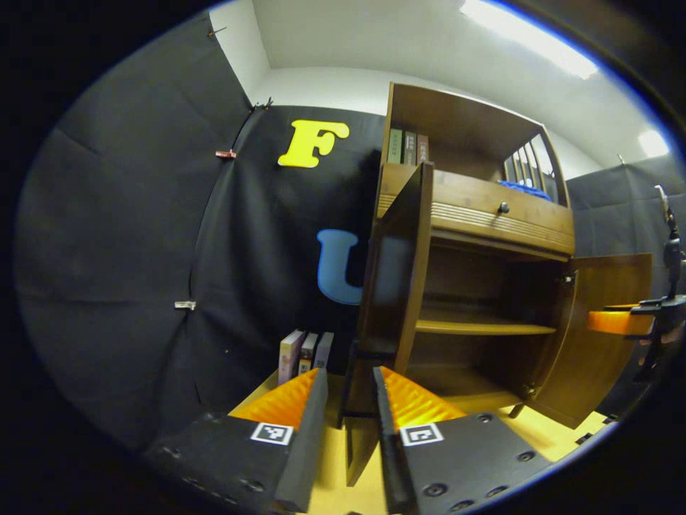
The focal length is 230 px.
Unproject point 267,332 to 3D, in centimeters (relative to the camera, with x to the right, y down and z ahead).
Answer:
(-31.3, 34.7, 86.0)

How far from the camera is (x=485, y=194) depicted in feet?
1.448

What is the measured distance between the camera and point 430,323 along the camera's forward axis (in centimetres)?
48.0

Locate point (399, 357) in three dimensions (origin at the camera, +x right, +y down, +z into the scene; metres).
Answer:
(0.042, 0.085, 0.154)

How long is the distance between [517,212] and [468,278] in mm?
405

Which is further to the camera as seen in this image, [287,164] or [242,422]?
[287,164]

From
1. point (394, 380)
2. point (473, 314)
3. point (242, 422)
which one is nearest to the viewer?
point (242, 422)

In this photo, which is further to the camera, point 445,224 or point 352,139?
point 352,139

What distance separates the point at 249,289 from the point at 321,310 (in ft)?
1.013

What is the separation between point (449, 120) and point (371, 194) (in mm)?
483

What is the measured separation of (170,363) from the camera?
616 millimetres

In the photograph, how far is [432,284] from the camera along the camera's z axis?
30.36 inches

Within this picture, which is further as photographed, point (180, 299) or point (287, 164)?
point (287, 164)

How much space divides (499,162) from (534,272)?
61.0 centimetres

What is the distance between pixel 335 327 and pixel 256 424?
0.833 metres

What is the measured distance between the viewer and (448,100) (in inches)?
21.00

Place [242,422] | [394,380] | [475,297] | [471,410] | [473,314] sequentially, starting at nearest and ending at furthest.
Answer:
1. [242,422]
2. [394,380]
3. [471,410]
4. [473,314]
5. [475,297]

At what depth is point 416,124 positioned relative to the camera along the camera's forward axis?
731 mm

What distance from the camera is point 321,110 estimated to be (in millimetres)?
959

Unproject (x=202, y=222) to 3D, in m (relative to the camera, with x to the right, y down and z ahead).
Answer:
(-0.579, -0.168, 0.807)

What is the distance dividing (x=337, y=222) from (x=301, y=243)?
0.169 meters

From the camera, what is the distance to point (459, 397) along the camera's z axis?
0.501 m

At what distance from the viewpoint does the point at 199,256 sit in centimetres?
79.8
